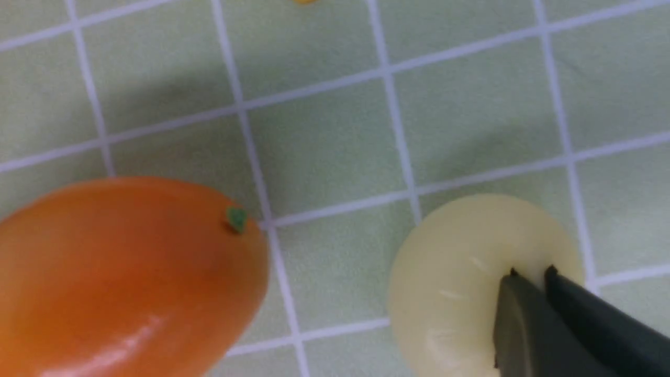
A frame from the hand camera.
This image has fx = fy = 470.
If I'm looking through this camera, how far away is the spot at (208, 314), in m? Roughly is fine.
0.12
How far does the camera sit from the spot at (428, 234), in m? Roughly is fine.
0.13
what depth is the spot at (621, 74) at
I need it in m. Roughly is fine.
0.14
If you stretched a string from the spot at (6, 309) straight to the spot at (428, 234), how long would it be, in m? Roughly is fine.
0.10
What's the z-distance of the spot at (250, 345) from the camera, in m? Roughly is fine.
0.16
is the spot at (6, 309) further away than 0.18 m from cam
No
